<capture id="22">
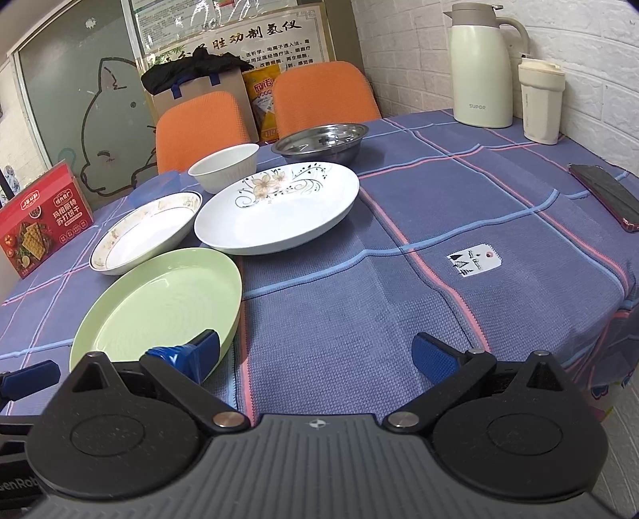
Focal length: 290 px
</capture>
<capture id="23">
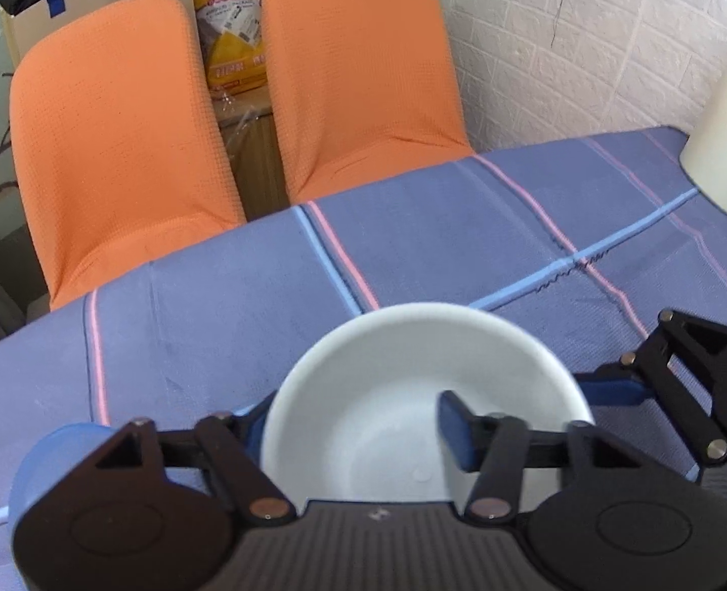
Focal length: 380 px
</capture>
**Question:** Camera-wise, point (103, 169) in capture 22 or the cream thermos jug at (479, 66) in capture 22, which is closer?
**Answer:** the cream thermos jug at (479, 66) in capture 22

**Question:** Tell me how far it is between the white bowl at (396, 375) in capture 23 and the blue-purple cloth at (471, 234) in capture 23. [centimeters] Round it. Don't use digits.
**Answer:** twelve centimetres

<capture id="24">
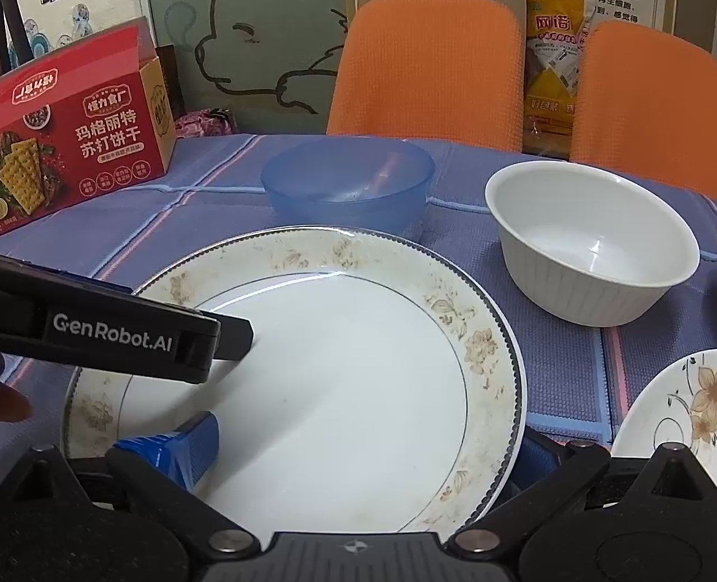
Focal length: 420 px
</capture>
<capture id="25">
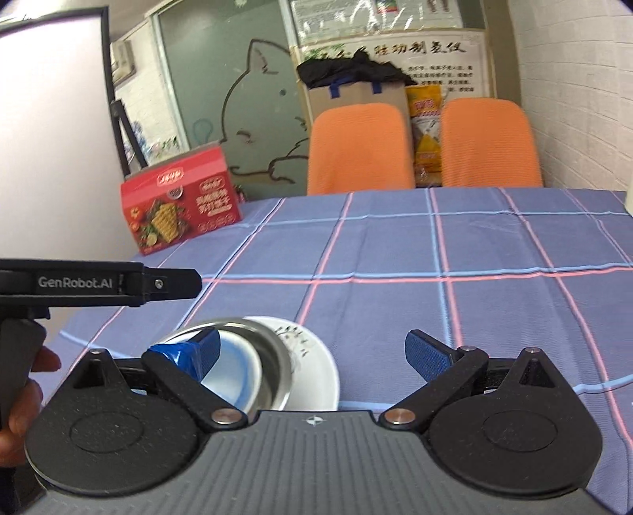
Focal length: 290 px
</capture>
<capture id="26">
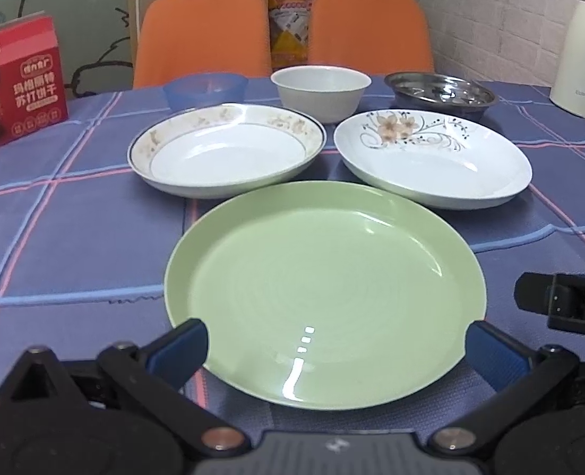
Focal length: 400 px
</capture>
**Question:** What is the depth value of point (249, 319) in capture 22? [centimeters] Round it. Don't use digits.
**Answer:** twenty-one centimetres

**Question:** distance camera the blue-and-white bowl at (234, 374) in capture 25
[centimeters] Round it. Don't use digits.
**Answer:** eighteen centimetres

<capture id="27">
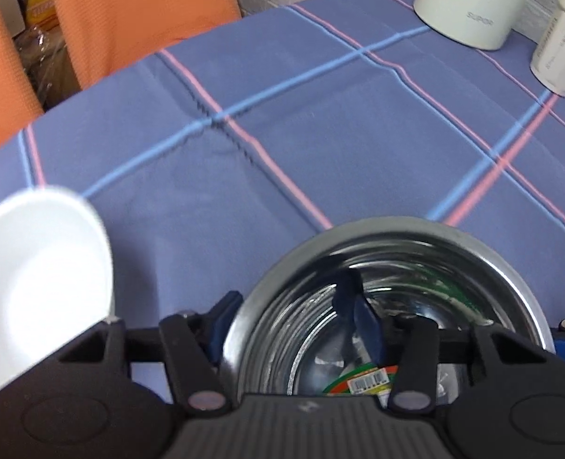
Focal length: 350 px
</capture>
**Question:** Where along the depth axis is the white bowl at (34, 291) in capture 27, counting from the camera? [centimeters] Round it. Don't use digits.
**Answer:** seventeen centimetres

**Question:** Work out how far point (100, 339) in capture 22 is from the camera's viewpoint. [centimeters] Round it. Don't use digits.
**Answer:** twenty-two centimetres

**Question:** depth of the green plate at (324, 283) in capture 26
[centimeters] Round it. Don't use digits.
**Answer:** twenty-three centimetres

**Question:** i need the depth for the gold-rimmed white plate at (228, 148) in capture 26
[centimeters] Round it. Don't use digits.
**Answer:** thirty-seven centimetres

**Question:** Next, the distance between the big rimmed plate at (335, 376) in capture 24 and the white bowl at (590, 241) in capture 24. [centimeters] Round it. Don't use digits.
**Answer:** seventeen centimetres

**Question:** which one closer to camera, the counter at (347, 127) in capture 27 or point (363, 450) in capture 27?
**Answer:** point (363, 450) in capture 27

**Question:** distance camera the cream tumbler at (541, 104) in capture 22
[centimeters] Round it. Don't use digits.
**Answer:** thirty-three centimetres

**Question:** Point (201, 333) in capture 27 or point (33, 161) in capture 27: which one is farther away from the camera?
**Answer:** point (33, 161) in capture 27

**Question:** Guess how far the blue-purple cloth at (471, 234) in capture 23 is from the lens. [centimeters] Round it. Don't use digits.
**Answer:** twenty-three centimetres

